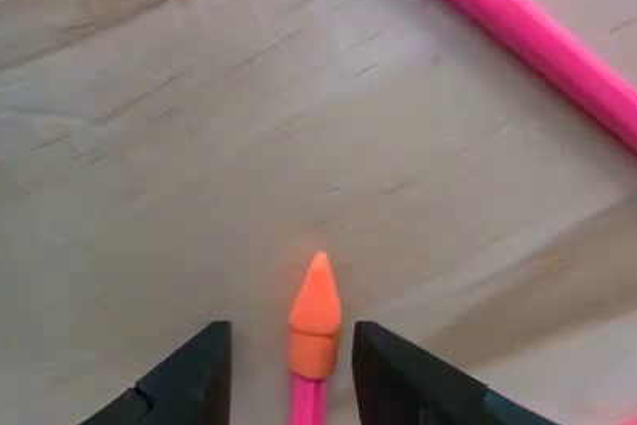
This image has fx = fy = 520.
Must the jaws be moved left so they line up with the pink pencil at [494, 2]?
no
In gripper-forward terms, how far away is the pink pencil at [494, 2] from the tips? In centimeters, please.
0.8 centimeters
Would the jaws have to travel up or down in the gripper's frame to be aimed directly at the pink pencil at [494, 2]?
up
